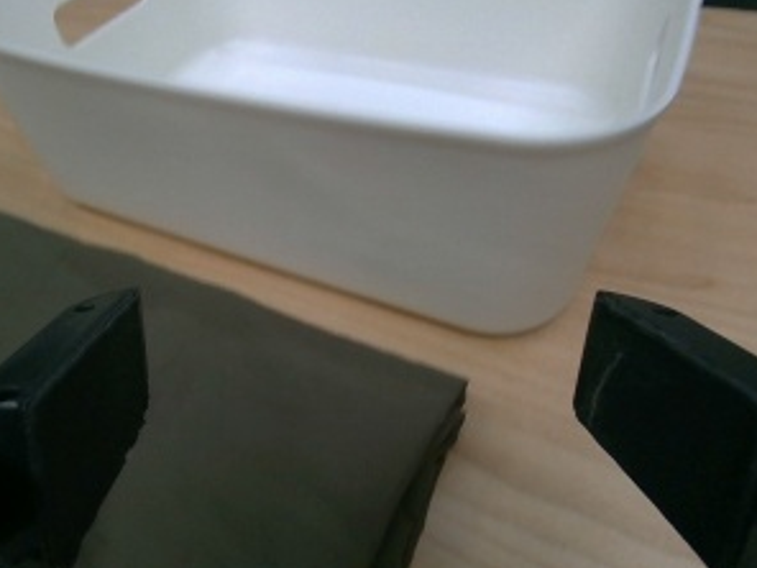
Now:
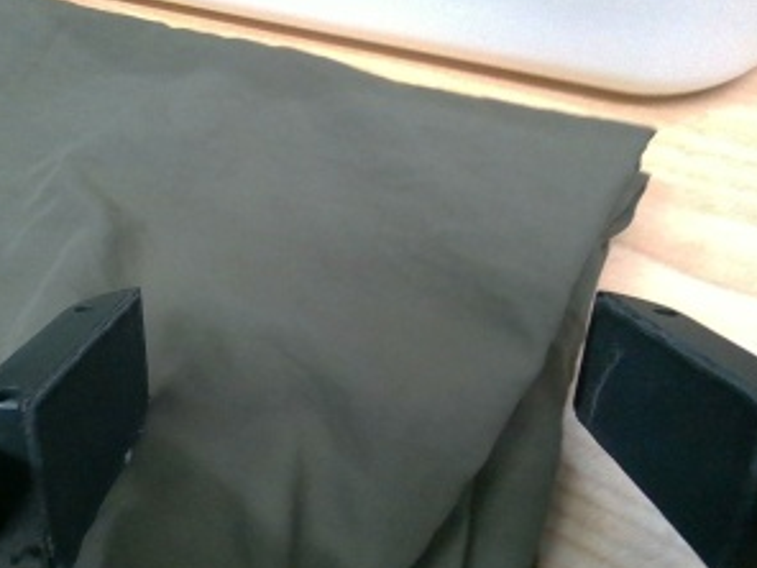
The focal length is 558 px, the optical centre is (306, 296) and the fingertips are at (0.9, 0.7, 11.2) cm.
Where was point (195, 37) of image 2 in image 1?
[161, 274]
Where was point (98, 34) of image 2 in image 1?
[88, 265]
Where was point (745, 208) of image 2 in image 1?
[541, 426]
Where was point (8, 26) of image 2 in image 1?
[21, 259]
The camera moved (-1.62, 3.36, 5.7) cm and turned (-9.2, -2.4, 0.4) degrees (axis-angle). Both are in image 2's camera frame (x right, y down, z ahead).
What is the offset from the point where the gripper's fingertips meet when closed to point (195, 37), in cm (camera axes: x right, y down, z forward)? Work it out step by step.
Same point in image 1: (161, 274)
Lens distortion: small
Corrected for the turn = (161, 274) rotated by (9.2, 2.4, -0.4) degrees = (183, 185)
Disparity in y = 185 - 37 = 148 px
Pixels from centre = 185 - 296 = -111 px
Depth = (focal length * move down - pixels from centre * move ahead) / disparity = (558 * 3.36 - (-111) * 5.7) / 148 = (1874.88 - (-632.7)) / 148 = 2507.58 / 148 = 16.9 cm
Right of the camera = (x - centre x) * depth / focal length = (195 - 306) * 16.9 / 558 = -3.4 cm
Down from the camera = (y - centre y) * depth / focal length = (37 - 296) * 16.9 / 558 = -7.8 cm
Offset = (right, down, depth) - fingertips = (-3.4, -7.8, 16.9) - (0.9, 0.7, 11.2) = (-4.3, -8.5, 5.7) cm
Would closing now pinch that exact spot? no
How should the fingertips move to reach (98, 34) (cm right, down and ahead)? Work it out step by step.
Same point in image 1: (88, 265)
Lens distortion: small
Corrected for the turn = (88, 265) rotated by (9.2, 2.4, -0.4) degrees = (110, 176)
Disparity in y = 176 - 34 = 142 px
Pixels from centre = 176 - 296 = -120 px
Depth = (focal length * move down - pixels from centre * move ahead) / disparity = (558 * 3.36 - (-120) * 5.7) / 142 = (1874.88 - (-684)) / 142 = 2558.88 / 142 = 18.0 cm
Right of the camera = (x - centre x) * depth / focal length = (98 - 306) * 18.0 / 558 = -6.7 cm
Down from the camera = (y - centre y) * depth / focal length = (34 - 296) * 18.0 / 558 = -8.5 cm
Offset = (right, down, depth) - fingertips = (-6.7, -8.5, 18.0) - (0.9, 0.7, 11.2) = (-7.6, -9.2, 6.8) cm
Would closing now pinch that exact spot? no
